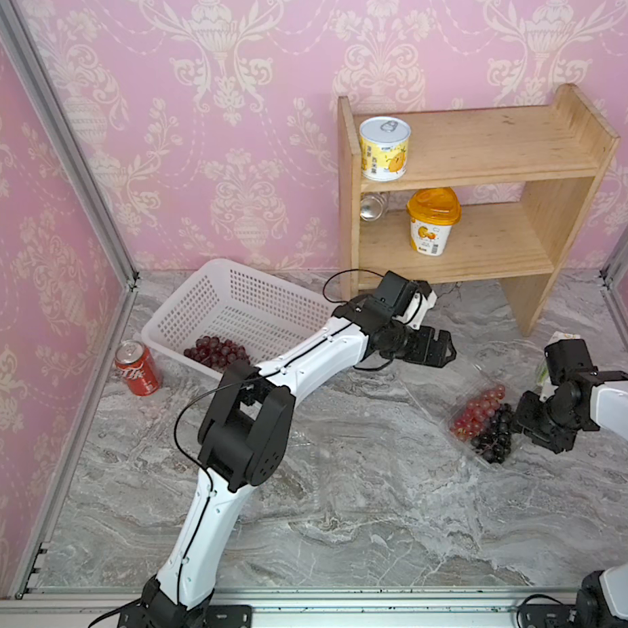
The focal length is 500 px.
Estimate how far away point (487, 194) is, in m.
1.098
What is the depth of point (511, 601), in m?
0.799
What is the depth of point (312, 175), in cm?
104.8
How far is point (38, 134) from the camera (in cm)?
91.5
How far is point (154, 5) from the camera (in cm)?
81.2
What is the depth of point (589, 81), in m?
0.898
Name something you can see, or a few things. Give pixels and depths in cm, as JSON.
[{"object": "yellow white can on shelf", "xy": [384, 140], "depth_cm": 71.6}, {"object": "wooden two-tier shelf", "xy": [500, 197], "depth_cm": 110.0}, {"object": "small glass jar on shelf", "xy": [373, 205], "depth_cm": 96.5}, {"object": "orange lid white cup", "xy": [432, 212], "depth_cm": 89.5}]
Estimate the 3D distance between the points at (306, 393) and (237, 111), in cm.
59.3
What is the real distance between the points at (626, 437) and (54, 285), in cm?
99.0
